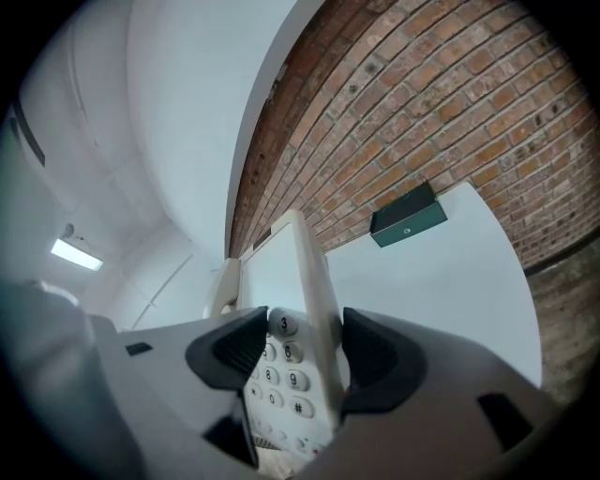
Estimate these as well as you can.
Prompt: Where in the image do you see the keypad, and how far from the camera (in inches)?
Response: (280,361), 3.8 in

Prompt: Locate the green box and estimate the distance from the camera (inches).
Response: (405,217), 14.7 in

